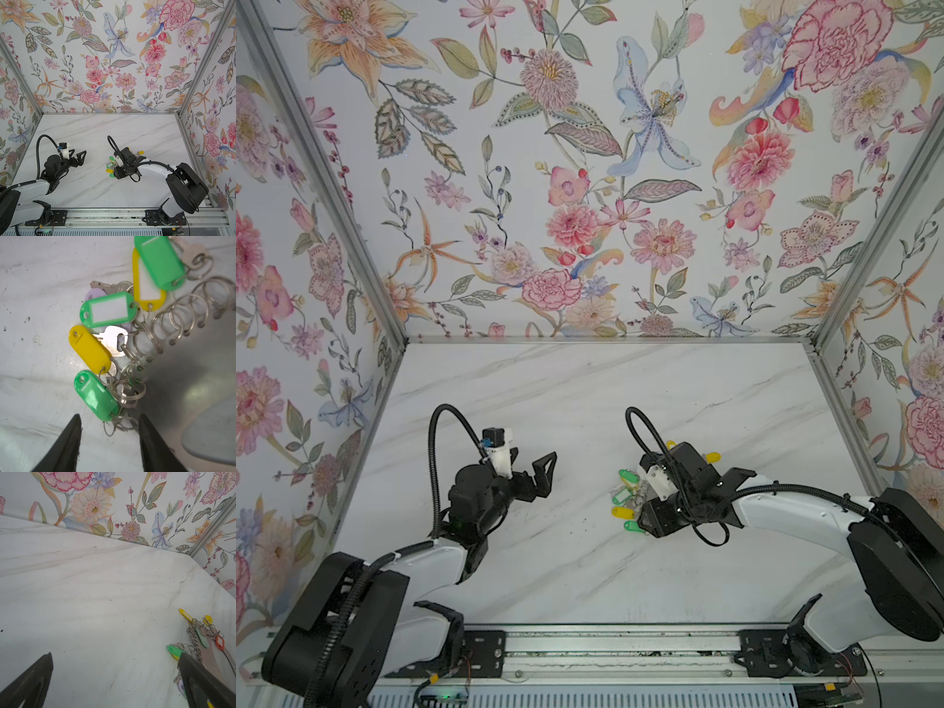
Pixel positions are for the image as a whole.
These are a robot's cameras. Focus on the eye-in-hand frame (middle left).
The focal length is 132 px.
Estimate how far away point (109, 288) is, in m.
0.111
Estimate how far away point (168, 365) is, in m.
0.100
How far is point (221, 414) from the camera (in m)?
0.091
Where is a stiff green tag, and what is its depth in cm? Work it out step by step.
Position in the image: (95, 395)
Edges: (78, 373), (113, 416)
Apparent size = √((113 − 78)² + (416 − 373)²) = 55 px
True size ≈ 4.7 cm
Distance = focal length × true size ÷ apparent size = 132 × 4.7 ÷ 55 = 11.3 cm
